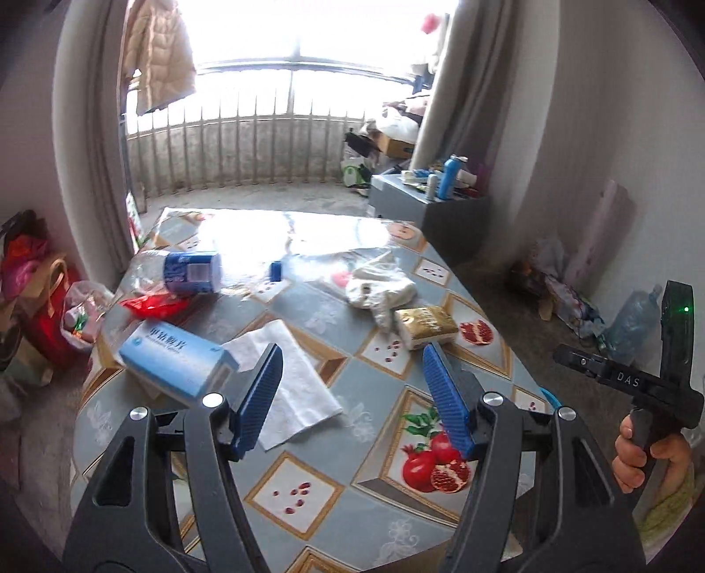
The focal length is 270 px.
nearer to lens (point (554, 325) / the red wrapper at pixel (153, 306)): the red wrapper at pixel (153, 306)
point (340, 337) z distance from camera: 339 mm
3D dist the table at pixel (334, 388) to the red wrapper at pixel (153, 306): 262 mm
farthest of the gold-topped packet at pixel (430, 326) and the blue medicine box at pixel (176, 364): the gold-topped packet
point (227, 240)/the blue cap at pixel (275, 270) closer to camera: the blue cap at pixel (275, 270)
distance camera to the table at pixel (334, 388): 281 mm
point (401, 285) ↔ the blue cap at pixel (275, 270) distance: 187 mm
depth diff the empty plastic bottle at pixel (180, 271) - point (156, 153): -1299 mm
